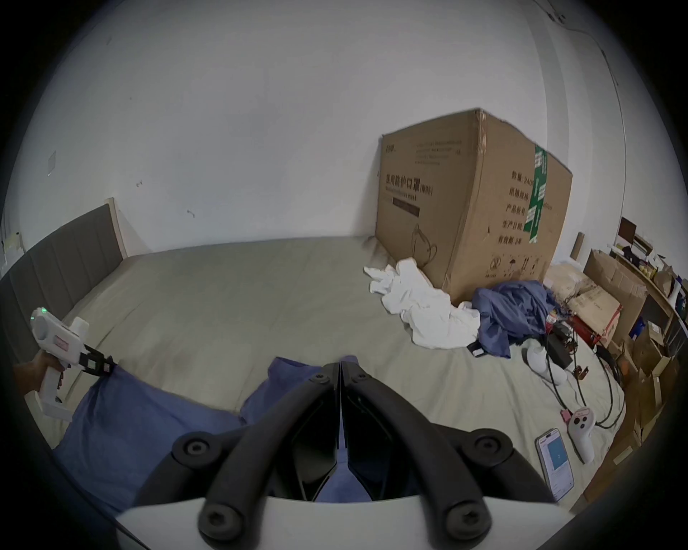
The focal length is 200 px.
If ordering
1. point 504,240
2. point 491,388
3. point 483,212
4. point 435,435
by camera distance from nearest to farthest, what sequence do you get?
point 435,435
point 491,388
point 483,212
point 504,240

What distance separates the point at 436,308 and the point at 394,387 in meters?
0.207

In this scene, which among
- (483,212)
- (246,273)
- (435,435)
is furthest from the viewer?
(246,273)

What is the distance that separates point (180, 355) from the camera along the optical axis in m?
0.313

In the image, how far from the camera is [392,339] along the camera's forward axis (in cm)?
40.2

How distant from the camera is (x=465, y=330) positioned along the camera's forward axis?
1.240 ft

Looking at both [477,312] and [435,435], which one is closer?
[435,435]

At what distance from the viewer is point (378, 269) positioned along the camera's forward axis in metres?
0.676

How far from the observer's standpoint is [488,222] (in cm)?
37.9

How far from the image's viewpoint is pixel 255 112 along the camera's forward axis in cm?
64.0

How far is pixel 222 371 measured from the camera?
0.303 metres

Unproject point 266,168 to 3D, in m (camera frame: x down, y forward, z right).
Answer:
(-0.470, 0.779, -0.340)

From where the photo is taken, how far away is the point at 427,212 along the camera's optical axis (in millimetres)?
523

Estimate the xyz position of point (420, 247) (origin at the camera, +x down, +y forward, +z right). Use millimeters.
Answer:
(-81, 573, 227)

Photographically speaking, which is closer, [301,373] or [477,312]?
[301,373]

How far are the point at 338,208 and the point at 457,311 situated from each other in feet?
2.320

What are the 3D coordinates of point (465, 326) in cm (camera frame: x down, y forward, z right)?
(11.2, 38.1, 26.3)

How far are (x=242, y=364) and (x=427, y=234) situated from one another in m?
0.549

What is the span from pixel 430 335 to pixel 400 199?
0.499 m

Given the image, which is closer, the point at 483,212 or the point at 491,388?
the point at 491,388

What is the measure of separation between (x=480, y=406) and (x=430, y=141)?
623 mm

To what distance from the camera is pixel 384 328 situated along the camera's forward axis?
0.430m

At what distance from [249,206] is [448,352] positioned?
36.98 inches
